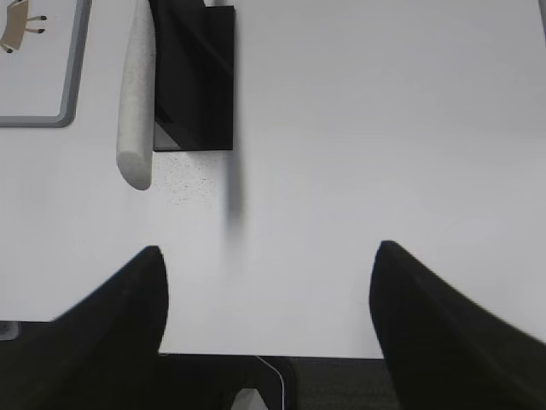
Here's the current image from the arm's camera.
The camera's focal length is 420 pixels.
> In a left-right flipped copy of this image, is the gripper to the right or left of the handle?
Left
> Tapping the handle on its left edge sends it which way, toward the centre or away from the centre of the image?
Toward the centre
